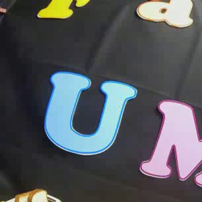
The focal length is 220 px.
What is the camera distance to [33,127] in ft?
2.735

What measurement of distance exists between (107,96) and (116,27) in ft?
1.051

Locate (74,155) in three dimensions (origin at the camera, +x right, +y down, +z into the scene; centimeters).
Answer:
(-10.4, 22.2, 77.6)

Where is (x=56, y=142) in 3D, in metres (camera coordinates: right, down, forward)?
(-0.172, 0.167, 0.796)

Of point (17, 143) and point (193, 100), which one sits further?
point (17, 143)

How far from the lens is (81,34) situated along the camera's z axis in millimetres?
849

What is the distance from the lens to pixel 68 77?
2.701 feet

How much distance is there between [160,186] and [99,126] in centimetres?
32.7

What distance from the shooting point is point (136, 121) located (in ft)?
2.432

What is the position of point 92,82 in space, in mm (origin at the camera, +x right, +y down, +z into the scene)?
(-33, -80, 801)

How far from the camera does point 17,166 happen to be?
83.4 centimetres

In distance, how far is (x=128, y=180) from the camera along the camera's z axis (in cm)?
71.5

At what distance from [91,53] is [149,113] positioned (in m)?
0.346

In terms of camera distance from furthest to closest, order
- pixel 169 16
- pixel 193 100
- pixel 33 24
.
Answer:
pixel 33 24 → pixel 169 16 → pixel 193 100

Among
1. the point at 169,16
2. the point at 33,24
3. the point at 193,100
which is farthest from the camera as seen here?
the point at 33,24

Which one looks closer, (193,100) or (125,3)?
(193,100)

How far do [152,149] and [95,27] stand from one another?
586mm

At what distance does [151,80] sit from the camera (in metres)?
0.754

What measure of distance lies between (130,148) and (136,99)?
7.77 inches

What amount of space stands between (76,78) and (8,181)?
57.4 centimetres

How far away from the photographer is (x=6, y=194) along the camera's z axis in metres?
0.848

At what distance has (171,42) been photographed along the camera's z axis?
0.763m

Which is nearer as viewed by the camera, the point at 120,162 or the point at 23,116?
the point at 120,162
